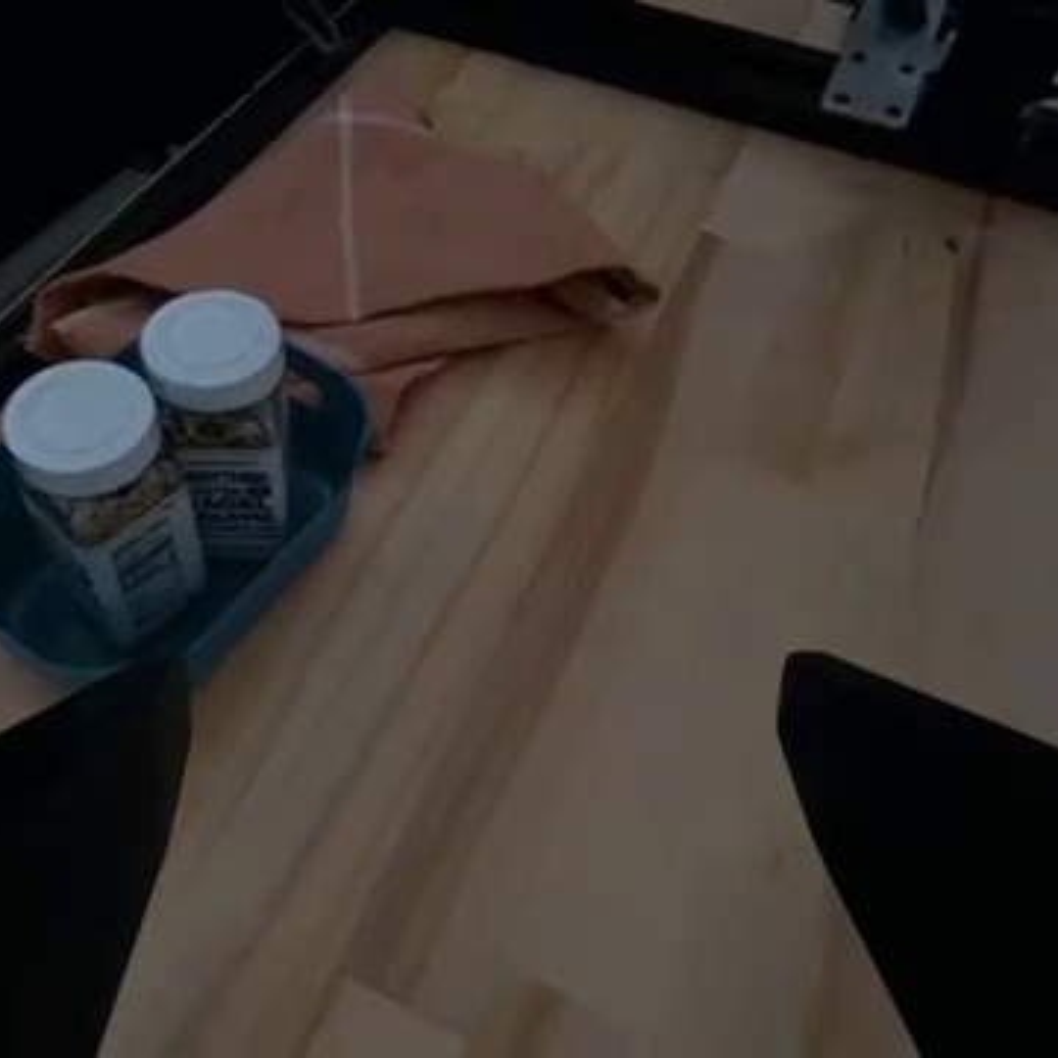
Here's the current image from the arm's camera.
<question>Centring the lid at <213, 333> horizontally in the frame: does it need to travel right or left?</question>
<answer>right</answer>
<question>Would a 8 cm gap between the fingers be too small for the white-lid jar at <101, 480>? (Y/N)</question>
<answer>N</answer>
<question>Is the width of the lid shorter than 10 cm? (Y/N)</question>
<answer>Y</answer>
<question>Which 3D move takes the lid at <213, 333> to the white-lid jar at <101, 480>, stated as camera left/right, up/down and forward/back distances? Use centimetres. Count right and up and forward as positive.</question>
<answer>(-2.8, -4.9, -2.7)</answer>
